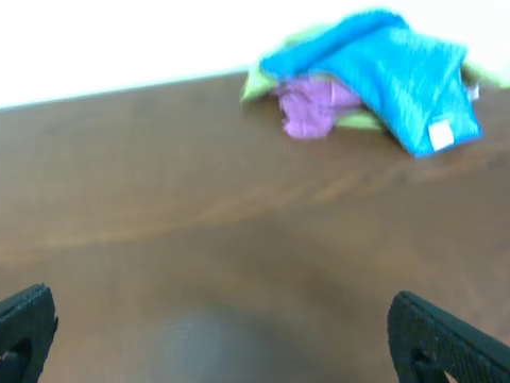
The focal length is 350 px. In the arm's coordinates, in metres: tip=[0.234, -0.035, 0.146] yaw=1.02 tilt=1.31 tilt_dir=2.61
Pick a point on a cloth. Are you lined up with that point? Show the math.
Cloth: at (315, 99)
Where the gripper would land if lowered vertically: below the image
Error right in the image: about 0.111 m
Error up in the image: about 0.363 m
Image right, in the arm's axes = (cos(yaw), sin(yaw)) = (cos(1.02), sin(1.02)) = (0.523, 0.852)
Image up, in the arm's axes = (-sin(yaw), cos(yaw)) = (-0.852, 0.523)
Move = error right * image right + error up * image up = 0.111 * (0.523, 0.852) + 0.363 * (-0.852, 0.523) = (-0.251, 0.284) m
Goal = tip + move = (0.234, -0.035) + (-0.251, 0.284) = (-0.017, 0.249) m
Distance to move = sqrt((-0.251)^2 + 0.284^2) = 0.379 m
Lined up (within 0.02 m)? 0.379 >= 0.02, so no
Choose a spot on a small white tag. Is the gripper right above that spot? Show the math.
Small white tag: at (440, 132)
Where the gripper would land if lowered vertically: below the image
Error right in the image: about 0.239 m
Error up in the image: about 0.293 m
Image right, in the arm's axes = (cos(yaw), sin(yaw)) = (cos(1.02), sin(1.02)) = (0.523, 0.852)
Image up, in the arm's axes = (-sin(yaw), cos(yaw)) = (-0.852, 0.523)
Move = error right * image right + error up * image up = 0.239 * (0.523, 0.852) + 0.293 * (-0.852, 0.523) = (-0.125, 0.357) m
Goal = tip + move = (0.234, -0.035) + (-0.125, 0.357) = (0.109, 0.322) m
Distance to move = sqrt((-0.125)^2 + 0.357^2) = 0.378 m
Lined up (within 0.02 m)? 0.378 >= 0.02, so no
